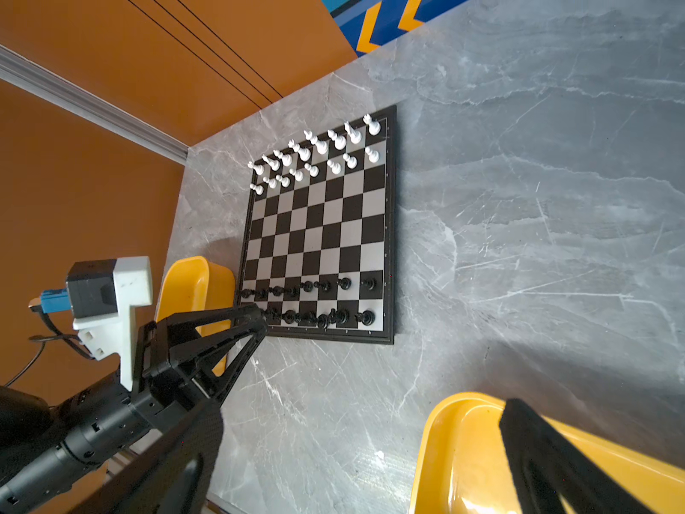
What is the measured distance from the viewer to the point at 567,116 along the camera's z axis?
0.298 m

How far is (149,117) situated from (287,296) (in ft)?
2.111

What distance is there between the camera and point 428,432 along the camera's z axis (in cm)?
25.8

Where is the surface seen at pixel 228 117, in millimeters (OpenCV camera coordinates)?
(-283, -328, 733)

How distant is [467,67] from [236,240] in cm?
50.1

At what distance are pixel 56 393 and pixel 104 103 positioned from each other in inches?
24.59

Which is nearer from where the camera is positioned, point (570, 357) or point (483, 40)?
point (570, 357)

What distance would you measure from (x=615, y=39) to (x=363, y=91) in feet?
1.090

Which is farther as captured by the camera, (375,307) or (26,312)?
(26,312)

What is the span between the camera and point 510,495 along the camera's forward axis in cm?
26.2

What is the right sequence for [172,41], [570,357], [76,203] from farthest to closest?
[76,203] > [172,41] > [570,357]

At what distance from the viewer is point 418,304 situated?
355 mm

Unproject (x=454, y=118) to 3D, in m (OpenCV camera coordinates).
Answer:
(0.152, -0.176, 0.378)

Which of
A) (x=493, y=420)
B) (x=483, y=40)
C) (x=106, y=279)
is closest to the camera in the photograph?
(x=106, y=279)

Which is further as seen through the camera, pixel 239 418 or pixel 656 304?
pixel 239 418

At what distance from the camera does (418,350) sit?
344 mm

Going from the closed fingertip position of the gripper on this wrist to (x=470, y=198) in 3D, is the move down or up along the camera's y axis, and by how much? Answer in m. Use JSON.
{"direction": "up", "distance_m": 0.116}

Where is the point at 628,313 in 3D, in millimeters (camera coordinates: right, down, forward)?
(255, 47, 241)

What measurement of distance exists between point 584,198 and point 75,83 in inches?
38.59

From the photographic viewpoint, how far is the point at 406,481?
1.062ft

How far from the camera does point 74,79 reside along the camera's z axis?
66.3 cm

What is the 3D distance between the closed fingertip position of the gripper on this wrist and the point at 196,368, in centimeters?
20.2

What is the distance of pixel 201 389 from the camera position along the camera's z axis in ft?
0.841

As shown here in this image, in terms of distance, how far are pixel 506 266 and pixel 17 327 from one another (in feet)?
2.950

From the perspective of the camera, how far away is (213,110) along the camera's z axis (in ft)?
2.348

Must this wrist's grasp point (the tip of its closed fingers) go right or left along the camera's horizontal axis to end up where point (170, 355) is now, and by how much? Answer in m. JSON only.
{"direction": "left", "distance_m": 0.142}

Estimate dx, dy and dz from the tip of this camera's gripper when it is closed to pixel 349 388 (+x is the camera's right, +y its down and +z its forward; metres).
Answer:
(0.006, 0.115, 0.293)
